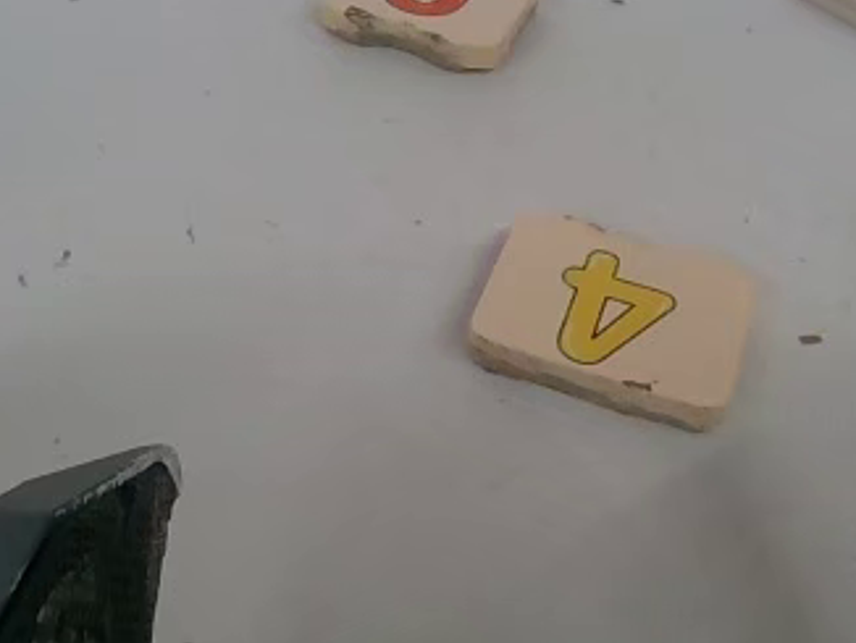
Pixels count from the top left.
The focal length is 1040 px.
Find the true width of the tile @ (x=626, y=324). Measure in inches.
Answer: approx. 1.4 inches
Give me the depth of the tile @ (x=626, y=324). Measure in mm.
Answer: approx. 136 millimeters
